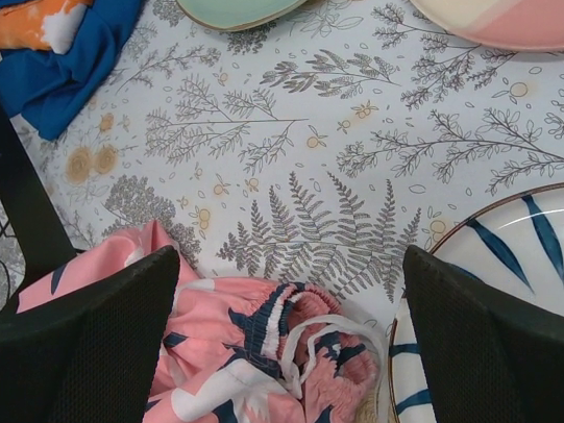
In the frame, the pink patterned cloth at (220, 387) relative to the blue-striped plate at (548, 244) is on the left.
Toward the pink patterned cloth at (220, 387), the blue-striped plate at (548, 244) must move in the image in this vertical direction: down.
